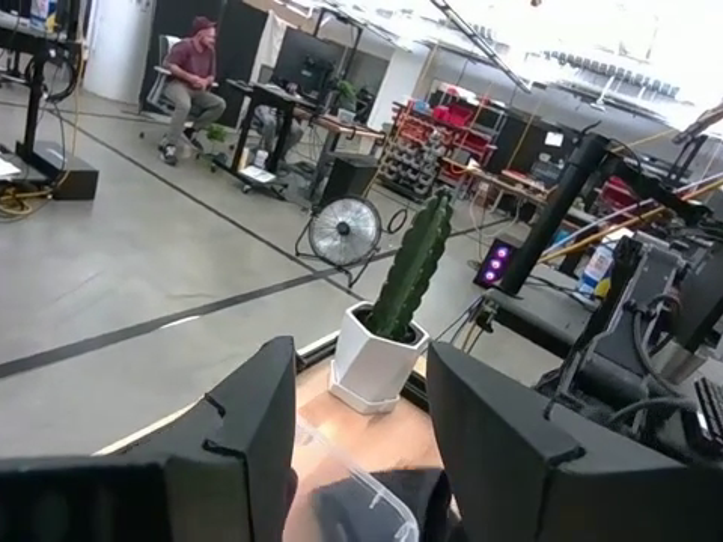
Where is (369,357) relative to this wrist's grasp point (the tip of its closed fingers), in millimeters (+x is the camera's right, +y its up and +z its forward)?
(10, -115, 657)

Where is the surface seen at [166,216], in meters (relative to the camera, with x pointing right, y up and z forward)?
(-1.490, 0.419, 3.613)

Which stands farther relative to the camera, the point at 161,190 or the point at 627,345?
the point at 161,190

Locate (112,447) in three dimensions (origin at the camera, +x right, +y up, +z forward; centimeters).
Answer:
(-26.5, -18.8, 49.4)

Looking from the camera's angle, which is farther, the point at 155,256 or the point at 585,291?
the point at 155,256

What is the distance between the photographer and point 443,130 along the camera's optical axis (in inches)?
219.30

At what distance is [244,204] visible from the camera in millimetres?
4480

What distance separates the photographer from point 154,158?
4.747 m

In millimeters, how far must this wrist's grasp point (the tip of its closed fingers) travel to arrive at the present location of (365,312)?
711

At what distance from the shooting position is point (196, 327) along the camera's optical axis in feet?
8.079

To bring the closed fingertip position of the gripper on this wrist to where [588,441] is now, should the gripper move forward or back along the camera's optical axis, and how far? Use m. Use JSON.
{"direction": "back", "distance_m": 0.043}

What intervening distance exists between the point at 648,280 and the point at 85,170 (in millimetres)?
3633

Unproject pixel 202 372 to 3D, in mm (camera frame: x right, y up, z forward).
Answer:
(-724, -462, 2160)

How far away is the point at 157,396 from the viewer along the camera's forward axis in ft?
6.279

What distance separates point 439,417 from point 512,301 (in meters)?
1.115

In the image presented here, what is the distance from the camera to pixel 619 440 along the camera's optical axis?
6.8 cm

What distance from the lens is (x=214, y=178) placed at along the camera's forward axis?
15.867 ft

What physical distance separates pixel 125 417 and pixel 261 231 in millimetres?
2412

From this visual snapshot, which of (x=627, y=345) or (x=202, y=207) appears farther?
(x=202, y=207)

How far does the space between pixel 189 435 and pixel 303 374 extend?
806 mm

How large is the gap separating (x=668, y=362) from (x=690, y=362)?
0.127 ft

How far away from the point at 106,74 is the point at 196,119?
4.824 ft

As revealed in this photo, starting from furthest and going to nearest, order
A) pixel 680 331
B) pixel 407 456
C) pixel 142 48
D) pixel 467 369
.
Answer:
pixel 142 48
pixel 680 331
pixel 407 456
pixel 467 369

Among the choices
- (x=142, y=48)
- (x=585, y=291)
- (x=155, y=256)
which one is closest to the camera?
(x=585, y=291)

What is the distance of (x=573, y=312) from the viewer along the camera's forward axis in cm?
124.7

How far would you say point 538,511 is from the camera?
0.214ft

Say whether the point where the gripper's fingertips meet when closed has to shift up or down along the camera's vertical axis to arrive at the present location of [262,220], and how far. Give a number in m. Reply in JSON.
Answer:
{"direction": "up", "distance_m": 0.462}
